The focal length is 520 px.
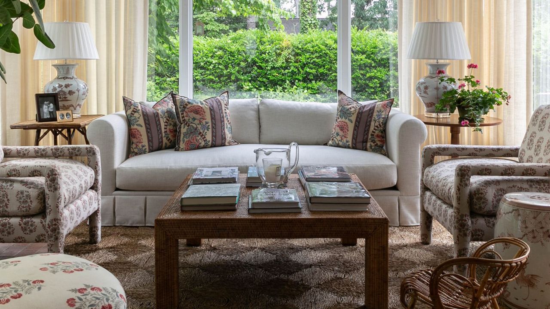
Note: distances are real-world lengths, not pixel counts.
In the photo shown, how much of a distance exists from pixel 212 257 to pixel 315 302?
778 millimetres

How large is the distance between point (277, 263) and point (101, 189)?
1.35 meters

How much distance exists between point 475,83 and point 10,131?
12.5 feet

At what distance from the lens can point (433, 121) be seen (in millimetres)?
3889

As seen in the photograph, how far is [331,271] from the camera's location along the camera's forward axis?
262cm

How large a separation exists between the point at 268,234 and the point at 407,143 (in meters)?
1.62

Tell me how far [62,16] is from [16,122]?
1006mm

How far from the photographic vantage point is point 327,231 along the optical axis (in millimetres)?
2074

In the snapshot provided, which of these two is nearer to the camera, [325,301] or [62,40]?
[325,301]

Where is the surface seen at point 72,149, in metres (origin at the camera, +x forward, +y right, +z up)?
(3.01, -1.16, 0.03)

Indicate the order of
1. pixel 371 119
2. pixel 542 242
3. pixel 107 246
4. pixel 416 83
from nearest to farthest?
pixel 542 242, pixel 107 246, pixel 371 119, pixel 416 83

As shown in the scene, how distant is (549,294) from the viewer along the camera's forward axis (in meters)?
2.01

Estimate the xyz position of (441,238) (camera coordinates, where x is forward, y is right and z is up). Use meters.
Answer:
(3.19, 1.02, -0.51)

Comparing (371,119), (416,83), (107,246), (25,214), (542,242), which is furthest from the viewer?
(416,83)

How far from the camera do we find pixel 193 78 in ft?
15.6

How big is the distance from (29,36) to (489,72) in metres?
4.05

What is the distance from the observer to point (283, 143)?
4.02 m

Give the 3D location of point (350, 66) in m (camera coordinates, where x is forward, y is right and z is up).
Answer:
(4.74, 0.69, 0.79)

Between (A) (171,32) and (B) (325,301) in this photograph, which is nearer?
(B) (325,301)

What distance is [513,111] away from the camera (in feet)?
15.3

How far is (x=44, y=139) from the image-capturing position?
464cm

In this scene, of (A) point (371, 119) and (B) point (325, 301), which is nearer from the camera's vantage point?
(B) point (325, 301)

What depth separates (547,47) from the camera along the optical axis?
4594 millimetres
